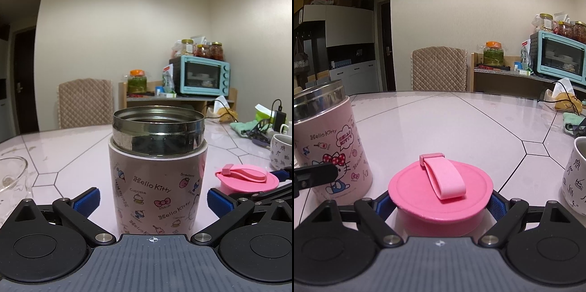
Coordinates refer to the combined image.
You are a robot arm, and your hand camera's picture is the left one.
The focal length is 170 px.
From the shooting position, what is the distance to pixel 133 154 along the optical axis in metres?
0.106

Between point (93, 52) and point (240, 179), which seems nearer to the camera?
point (240, 179)

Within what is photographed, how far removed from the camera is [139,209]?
117 millimetres

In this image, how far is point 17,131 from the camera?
227.1 cm

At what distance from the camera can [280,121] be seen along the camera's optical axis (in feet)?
1.302

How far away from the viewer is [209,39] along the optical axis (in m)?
1.209

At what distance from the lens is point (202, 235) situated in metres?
0.063

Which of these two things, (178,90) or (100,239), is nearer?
(100,239)

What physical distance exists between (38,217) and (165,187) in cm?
8.0

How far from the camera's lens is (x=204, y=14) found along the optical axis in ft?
3.674

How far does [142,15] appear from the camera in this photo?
1056 mm

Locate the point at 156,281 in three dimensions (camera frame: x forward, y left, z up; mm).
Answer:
(40, -3, -43)

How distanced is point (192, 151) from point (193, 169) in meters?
0.013

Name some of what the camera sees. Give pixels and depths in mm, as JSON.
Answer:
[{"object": "cap", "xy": [247, 180], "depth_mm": 182}, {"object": "green cloth", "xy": [245, 125], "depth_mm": 478}, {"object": "pink Hello Kitty jar", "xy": [158, 180], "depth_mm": 105}]

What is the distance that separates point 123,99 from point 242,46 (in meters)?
0.938

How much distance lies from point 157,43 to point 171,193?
1.361 meters

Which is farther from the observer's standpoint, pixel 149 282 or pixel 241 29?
pixel 241 29

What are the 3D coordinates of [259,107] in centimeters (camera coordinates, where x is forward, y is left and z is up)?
(51.1, -42.2, 14.6)
